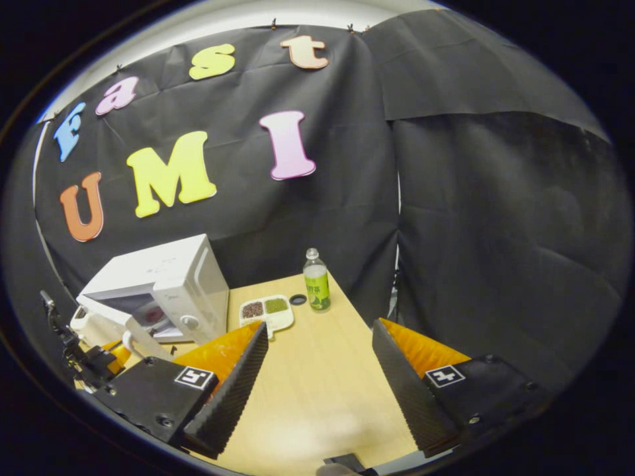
The green-labelled bottle @ <317, 281> lies at roughly 20.2 inches from the camera.
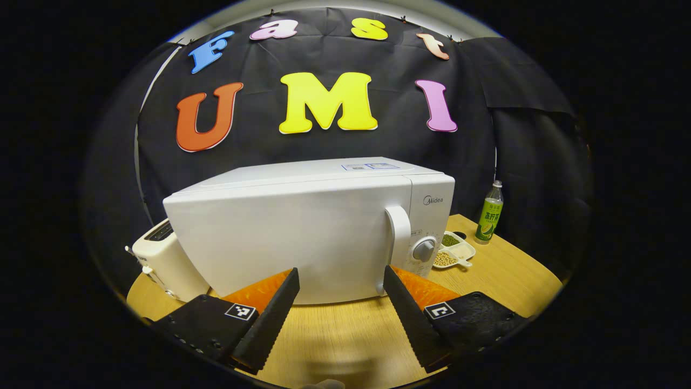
The white microwave oven @ <302, 232> lies at roughly 6.9 inches from the camera.
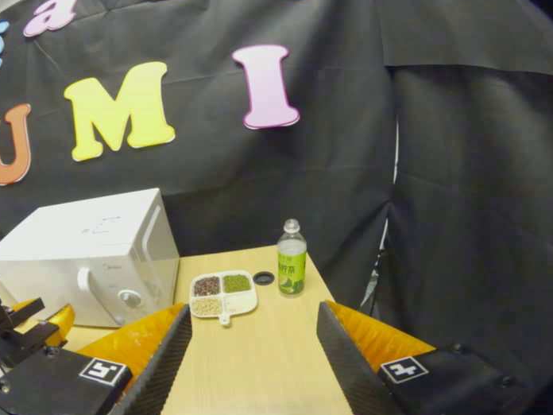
The tray @ <222, 294> lies at roughly 22.4 inches from the camera.
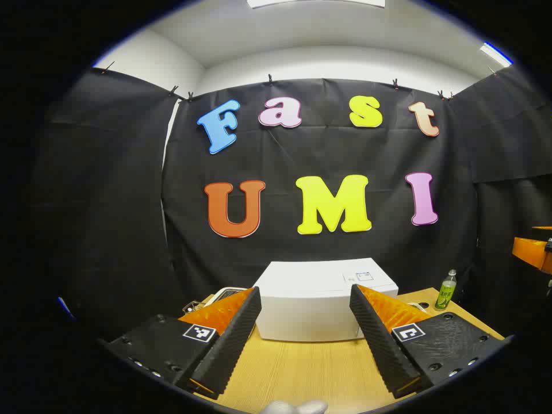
The surface at <167, 175> lies at roughly 33.6 inches from the camera.
